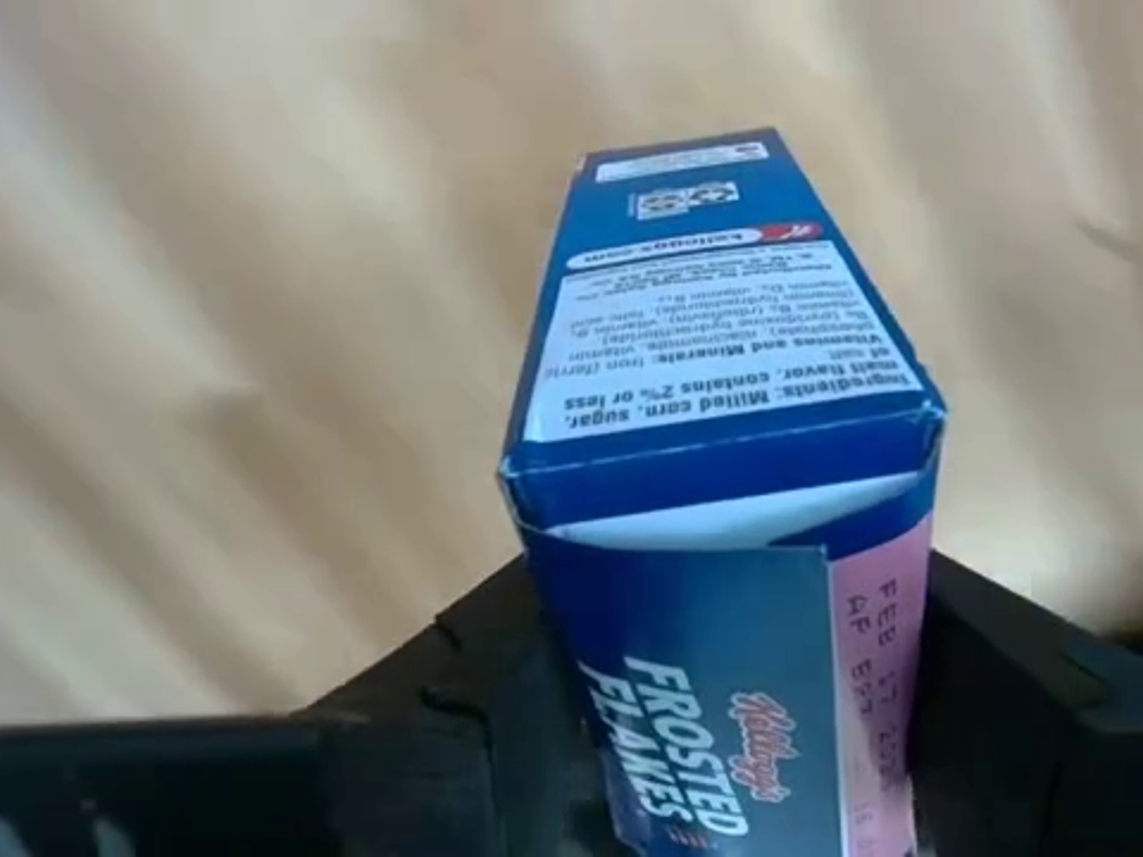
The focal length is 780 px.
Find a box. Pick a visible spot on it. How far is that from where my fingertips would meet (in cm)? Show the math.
Where the fingertips would meet: at (740, 561), depth ≈ 10.9 cm
Box: at (720, 477), depth ≈ 6.0 cm
Ahead = object depth - fingertip depth = 6.0 - 10.9 = -4.9 cm
Right of the fingertips ≈ -0.6 cm
Down from the fingertips ≈ -1.5 cm
Distance = sqrt(ahead^2 + right^2 + down^2) = sqrt((-4.9)^2 + (-0.6)^2 + (-1.5)^2) = 5.2 cm
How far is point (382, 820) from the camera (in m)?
0.040
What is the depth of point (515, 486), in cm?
6.1
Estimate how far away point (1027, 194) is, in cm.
19.2
